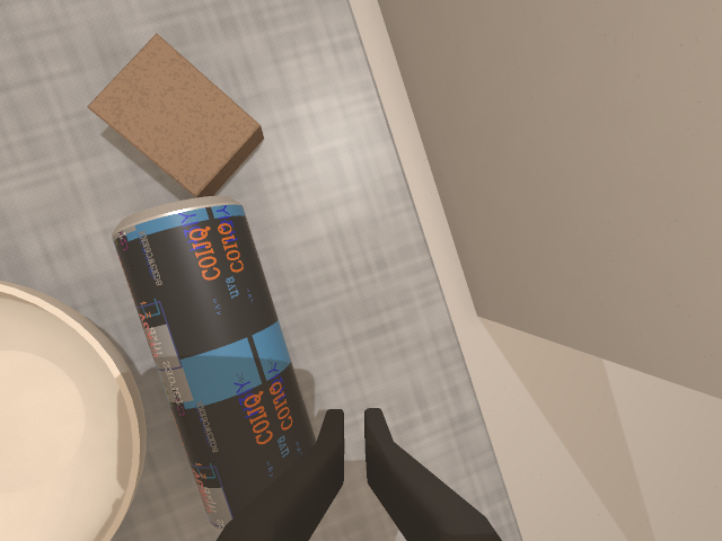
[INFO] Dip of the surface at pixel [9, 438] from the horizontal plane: 0°
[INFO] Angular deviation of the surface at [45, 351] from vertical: 69°
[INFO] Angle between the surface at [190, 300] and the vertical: 89°
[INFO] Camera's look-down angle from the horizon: 81°
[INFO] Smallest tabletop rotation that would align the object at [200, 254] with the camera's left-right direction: 74°
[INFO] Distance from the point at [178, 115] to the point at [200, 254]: 7 centimetres
